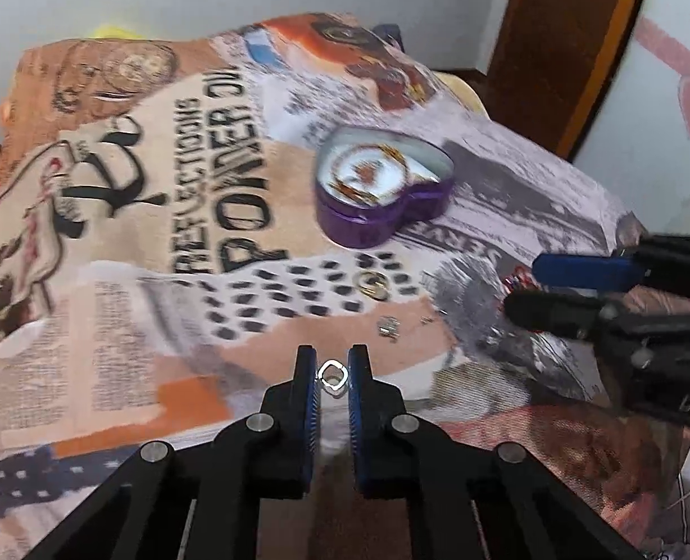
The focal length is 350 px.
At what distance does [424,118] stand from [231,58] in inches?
17.08

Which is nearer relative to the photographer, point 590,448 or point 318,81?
point 590,448

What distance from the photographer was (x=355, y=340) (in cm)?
16.7

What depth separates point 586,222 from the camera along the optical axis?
244mm

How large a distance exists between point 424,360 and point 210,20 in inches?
55.87

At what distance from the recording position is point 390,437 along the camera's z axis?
0.08 m

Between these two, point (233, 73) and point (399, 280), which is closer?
point (399, 280)

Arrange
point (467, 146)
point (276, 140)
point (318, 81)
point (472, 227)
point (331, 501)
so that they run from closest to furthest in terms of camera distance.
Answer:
point (331, 501)
point (472, 227)
point (276, 140)
point (467, 146)
point (318, 81)

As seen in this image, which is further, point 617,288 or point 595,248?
point 595,248

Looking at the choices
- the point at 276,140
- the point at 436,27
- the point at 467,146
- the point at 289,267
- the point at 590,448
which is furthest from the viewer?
the point at 436,27

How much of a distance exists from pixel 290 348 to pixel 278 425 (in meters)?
0.07

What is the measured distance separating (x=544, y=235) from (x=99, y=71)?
602 millimetres

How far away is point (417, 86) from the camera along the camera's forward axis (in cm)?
42.5

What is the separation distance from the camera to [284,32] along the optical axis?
56.0 cm

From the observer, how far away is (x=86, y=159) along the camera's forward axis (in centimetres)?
20.7

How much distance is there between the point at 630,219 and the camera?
27.0 cm

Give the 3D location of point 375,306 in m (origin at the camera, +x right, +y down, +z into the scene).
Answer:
(0.016, 0.014, 0.185)

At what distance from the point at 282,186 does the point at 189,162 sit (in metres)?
0.08

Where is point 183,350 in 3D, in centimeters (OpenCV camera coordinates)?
(-6.9, 3.0, 13.4)

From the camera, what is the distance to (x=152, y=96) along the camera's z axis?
0.875 feet

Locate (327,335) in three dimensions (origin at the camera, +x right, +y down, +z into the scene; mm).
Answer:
(-8, 27, 164)

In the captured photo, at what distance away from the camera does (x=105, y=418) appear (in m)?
0.10

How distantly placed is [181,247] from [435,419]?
0.17 m
